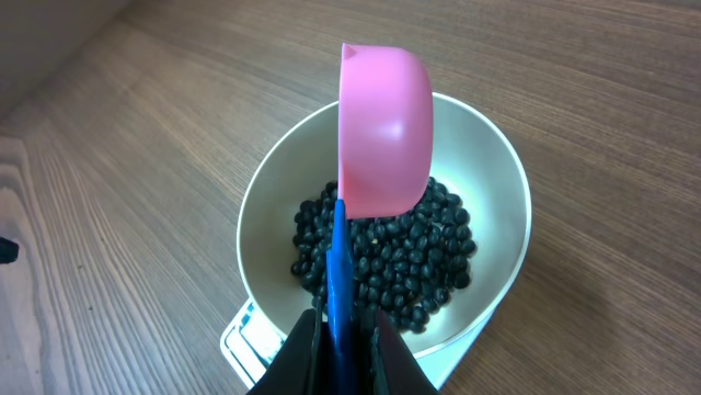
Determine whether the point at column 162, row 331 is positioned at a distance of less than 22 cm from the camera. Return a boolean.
False
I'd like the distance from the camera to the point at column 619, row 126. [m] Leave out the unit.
0.276
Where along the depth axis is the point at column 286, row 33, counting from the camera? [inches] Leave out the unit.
18.8
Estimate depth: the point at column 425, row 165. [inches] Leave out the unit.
5.1
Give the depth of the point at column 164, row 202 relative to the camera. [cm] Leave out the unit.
40.6
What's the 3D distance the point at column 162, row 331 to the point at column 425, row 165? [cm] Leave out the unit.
31.3
